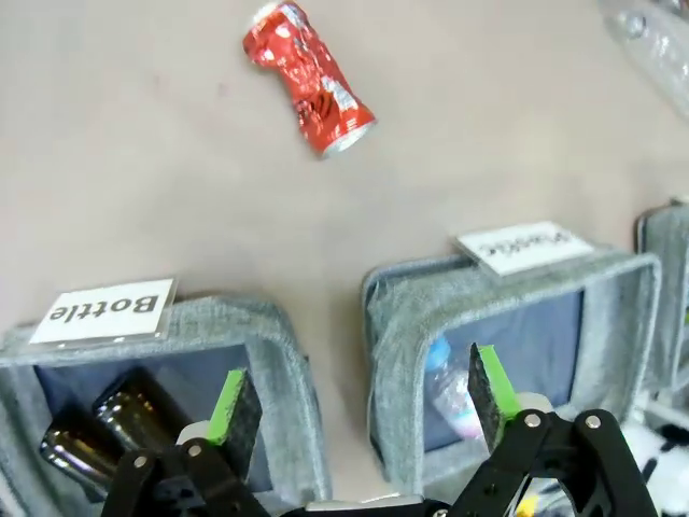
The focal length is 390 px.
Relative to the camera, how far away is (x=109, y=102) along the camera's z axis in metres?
0.266

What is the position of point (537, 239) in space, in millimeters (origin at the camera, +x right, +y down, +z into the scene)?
(181, -23, 336)

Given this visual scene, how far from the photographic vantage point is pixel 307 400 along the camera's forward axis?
257 millimetres

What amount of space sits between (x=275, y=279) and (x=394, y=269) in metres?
0.102

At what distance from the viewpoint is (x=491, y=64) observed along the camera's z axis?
0.336 metres

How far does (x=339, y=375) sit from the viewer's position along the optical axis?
33.9cm

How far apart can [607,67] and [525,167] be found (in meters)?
0.219

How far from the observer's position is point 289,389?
1.051 ft

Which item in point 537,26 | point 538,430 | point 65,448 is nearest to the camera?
point 538,430

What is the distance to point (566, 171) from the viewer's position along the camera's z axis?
371mm

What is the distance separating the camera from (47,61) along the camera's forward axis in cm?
24.3

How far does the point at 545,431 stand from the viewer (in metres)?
0.088

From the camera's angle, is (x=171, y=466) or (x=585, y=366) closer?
(x=171, y=466)

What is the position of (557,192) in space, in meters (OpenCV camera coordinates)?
(0.227, -0.077, 0.370)

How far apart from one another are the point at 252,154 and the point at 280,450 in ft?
0.853

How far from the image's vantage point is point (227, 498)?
7.8 cm

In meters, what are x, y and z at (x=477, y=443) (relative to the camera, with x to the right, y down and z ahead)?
(0.143, 0.192, 0.372)

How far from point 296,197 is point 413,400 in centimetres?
18.0

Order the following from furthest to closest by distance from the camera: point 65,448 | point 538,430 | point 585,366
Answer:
point 585,366 > point 65,448 > point 538,430

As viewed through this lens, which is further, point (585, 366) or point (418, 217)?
point (585, 366)

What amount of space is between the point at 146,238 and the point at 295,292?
13.2 cm

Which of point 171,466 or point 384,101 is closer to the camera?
point 171,466

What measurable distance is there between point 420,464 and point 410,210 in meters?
0.208
